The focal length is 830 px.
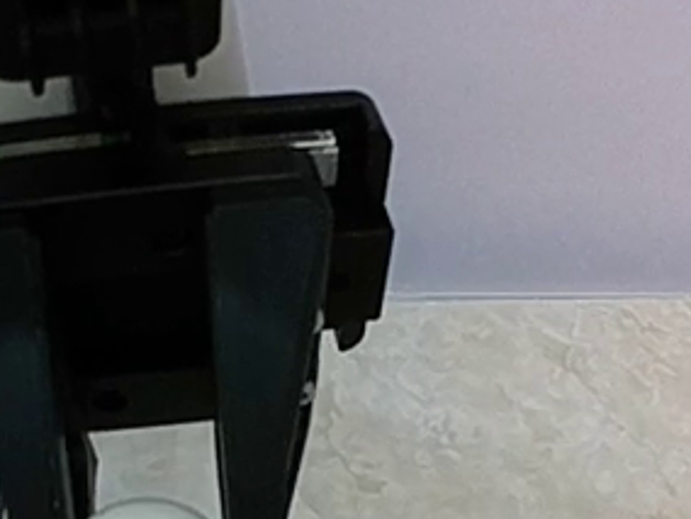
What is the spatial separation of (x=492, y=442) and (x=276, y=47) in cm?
31.5

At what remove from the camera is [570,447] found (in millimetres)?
568

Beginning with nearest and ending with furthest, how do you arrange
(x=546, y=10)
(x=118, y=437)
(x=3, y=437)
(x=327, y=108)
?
1. (x=3, y=437)
2. (x=327, y=108)
3. (x=118, y=437)
4. (x=546, y=10)

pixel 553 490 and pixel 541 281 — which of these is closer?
pixel 553 490

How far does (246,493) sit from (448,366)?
1.690ft

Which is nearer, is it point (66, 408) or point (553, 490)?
point (66, 408)

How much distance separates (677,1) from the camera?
595 mm

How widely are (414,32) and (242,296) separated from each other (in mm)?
497

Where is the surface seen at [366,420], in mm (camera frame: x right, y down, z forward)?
(15, 111, 570)

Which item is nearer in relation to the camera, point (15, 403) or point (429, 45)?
point (15, 403)

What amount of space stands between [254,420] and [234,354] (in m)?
0.010

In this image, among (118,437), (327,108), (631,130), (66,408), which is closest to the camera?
(66,408)

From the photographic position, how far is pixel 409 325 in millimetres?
650

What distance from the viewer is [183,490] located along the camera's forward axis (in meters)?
0.506

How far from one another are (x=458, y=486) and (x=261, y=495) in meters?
0.441

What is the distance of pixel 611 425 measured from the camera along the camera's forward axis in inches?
23.11

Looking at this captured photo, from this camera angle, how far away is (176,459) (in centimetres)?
52.5

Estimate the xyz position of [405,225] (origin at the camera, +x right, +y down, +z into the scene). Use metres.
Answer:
(0.050, -0.028, 0.696)

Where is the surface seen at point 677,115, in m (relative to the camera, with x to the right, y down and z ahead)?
(0.282, -0.122, 0.660)

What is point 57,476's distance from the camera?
0.109 meters

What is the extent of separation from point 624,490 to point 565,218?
256 mm

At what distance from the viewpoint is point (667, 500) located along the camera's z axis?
0.536 metres

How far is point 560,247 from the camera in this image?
730 millimetres
